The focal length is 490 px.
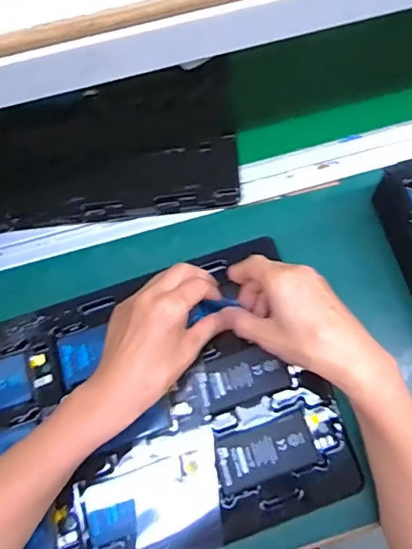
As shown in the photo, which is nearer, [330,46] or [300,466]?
[300,466]

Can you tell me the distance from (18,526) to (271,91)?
0.487 metres

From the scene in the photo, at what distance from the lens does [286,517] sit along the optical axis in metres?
0.406

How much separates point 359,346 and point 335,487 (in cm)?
12.7

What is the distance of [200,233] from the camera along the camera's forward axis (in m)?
0.487

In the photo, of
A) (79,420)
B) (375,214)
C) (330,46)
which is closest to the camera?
(79,420)

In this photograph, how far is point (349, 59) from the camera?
552 mm

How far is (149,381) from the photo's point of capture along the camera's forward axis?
0.390 meters

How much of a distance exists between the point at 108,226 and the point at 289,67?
289 mm

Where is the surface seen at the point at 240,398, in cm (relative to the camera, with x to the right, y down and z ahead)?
(3.1, 10.4, 44.0)

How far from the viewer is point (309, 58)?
55.6cm

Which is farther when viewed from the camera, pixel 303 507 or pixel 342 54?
pixel 342 54

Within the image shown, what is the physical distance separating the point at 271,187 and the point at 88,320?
0.221 m

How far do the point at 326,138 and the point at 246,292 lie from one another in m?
0.201

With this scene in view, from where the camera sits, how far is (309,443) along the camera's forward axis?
418mm

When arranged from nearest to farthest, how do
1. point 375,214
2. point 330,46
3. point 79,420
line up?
point 79,420, point 375,214, point 330,46

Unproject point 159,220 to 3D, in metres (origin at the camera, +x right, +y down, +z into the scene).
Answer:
(-0.046, -0.057, 0.497)

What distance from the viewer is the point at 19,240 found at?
0.509 m

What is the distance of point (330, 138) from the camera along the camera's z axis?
20.19 inches

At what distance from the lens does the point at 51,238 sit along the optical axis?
1.667 ft

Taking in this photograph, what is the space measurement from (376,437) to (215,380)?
144mm

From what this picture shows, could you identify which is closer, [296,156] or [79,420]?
[79,420]

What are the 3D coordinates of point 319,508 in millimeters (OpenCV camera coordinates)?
(91, 182, 408)
